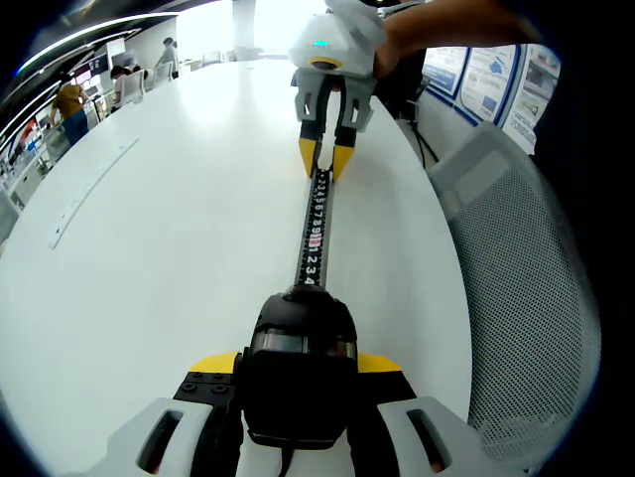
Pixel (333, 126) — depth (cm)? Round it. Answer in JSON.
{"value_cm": 35}
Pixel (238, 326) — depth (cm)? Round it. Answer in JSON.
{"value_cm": 15}
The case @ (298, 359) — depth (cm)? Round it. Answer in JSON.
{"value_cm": 7}
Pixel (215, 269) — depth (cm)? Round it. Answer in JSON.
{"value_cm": 17}
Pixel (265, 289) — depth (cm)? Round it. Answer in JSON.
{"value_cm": 17}
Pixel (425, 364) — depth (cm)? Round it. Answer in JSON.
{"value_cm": 14}
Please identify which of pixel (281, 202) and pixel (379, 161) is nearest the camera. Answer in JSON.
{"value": "pixel (281, 202)"}
